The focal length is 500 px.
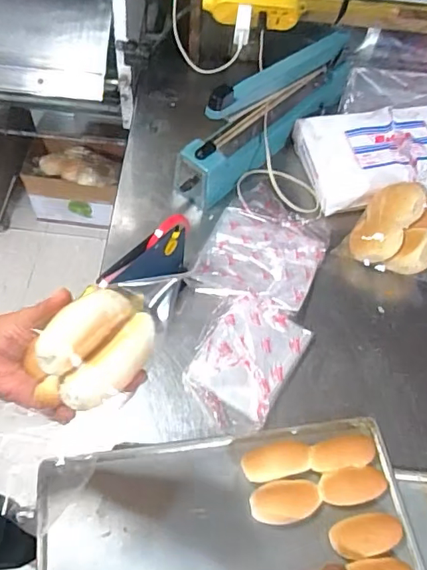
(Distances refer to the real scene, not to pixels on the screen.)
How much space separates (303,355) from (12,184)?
1.277m

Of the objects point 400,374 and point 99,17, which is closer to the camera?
point 400,374

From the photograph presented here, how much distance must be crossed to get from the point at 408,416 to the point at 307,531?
0.208m

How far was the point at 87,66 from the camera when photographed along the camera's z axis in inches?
38.64

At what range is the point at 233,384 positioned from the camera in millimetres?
705

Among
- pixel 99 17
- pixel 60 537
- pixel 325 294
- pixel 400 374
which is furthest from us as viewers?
pixel 99 17

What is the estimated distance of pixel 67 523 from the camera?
23.61 inches

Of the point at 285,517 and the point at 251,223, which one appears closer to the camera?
the point at 285,517

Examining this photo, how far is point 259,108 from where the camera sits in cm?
84.0

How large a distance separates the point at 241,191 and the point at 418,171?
29.3 centimetres

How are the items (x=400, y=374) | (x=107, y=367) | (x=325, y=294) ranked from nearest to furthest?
(x=107, y=367), (x=400, y=374), (x=325, y=294)

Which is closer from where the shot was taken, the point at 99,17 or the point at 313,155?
the point at 313,155

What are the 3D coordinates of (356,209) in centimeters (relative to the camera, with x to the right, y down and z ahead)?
(24.1, -13.0, 87.4)

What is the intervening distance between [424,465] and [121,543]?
39.7 centimetres

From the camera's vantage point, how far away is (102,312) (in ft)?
1.219

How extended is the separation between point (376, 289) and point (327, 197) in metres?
0.169

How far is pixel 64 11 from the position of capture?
0.986 m

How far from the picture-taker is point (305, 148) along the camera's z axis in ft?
2.974

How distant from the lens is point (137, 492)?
0.627 m

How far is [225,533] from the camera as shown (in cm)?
61.1

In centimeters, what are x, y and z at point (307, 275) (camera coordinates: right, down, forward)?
(14.5, -1.6, 80.2)

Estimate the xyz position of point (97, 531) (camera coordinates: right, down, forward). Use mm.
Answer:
(-140, 295, 602)

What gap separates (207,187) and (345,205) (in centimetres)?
23.4
